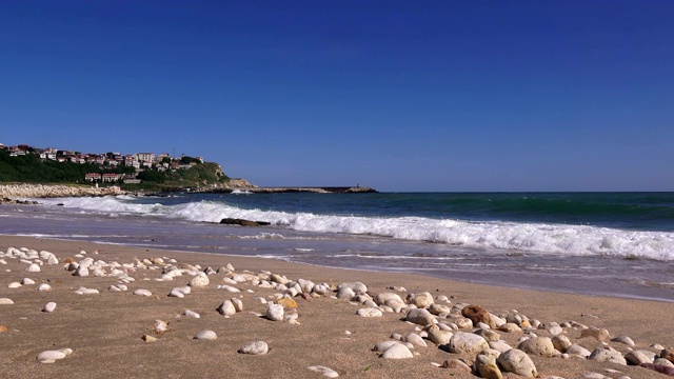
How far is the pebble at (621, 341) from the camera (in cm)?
428.9
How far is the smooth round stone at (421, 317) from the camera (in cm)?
434.4
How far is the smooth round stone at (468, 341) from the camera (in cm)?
333.8
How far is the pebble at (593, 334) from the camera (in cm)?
441.0
